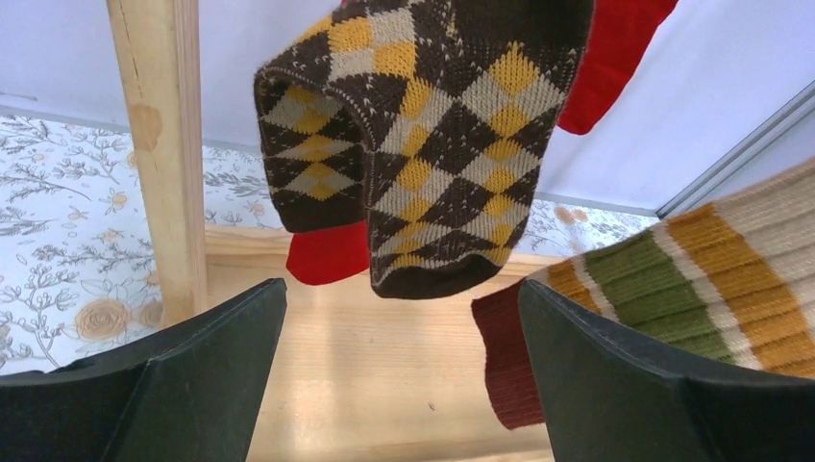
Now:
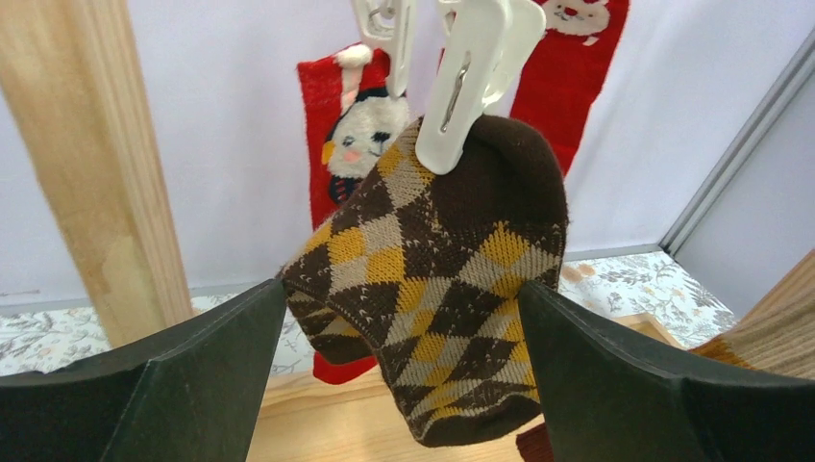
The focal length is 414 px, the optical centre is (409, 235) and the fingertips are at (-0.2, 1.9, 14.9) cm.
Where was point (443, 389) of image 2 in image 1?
[414, 229]
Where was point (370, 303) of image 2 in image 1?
[376, 94]
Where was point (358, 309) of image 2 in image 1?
[362, 97]
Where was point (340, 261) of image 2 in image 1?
[343, 50]
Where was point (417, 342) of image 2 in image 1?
[405, 164]
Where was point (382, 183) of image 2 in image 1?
out of view
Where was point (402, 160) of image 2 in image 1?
out of view
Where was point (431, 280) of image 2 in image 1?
[435, 92]
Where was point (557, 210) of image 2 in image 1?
[580, 30]
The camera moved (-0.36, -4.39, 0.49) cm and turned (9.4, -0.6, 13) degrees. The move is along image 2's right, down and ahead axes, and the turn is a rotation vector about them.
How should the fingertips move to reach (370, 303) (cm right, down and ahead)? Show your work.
Same point in image 1: (376, 94)
Lens distortion: small
With the camera's turn undone = (376, 94) rotated by (-9.4, 0.6, -13) degrees = (359, 176)
Disparity in y = 176 - 303 = -127 px
Pixels from centre = 176 - 235 = -59 px
Depth = (focal length × move down - pixels from centre × move ahead) / disparity = (414 × (-4.39) - (-59) × 0.49) / (-127) = (-1817.46 - (-28.91)) / (-127) = -1788.55 / (-127) = 14.1 cm
Right of the camera = (x - centre x) × depth / focal length = (370 - 409) × 14.1 / 414 = -1.3 cm
Down from the camera = (y - centre y) × depth / focal length = (303 - 235) × 14.1 / 414 = 2.3 cm
From the fingertips = (right, down, depth) - fingertips = (-1.3, 2.3, 14.1) - (-0.2, 1.9, 14.9) = (-1.1, 0.4, -0.8) cm
Would the fingertips close on that exact spot? yes
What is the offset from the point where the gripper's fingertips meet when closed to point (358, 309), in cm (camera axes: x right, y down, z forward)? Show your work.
Same point in image 1: (362, 97)
Lens distortion: small
With the camera's turn undone = (362, 97) rotated by (-9.4, 0.6, -13) degrees = (347, 182)
Disparity in y = 182 - 309 = -127 px
Pixels from centre = 182 - 235 = -53 px
Depth = (focal length × move down - pixels from centre × move ahead) / disparity = (414 × (-4.39) - (-53) × 0.49) / (-127) = (-1817.46 - (-25.97)) / (-127) = -1791.49 / (-127) = 14.1 cm
Right of the camera = (x - centre x) × depth / focal length = (358 - 409) × 14.1 / 414 = -1.7 cm
Down from the camera = (y - centre y) × depth / focal length = (309 - 235) × 14.1 / 414 = 2.5 cm
From the fingertips = (right, down, depth) - fingertips = (-1.7, 2.5, 14.1) - (-0.2, 1.9, 14.9) = (-1.5, 0.6, -0.8) cm
Would the fingertips close on that exact spot? yes
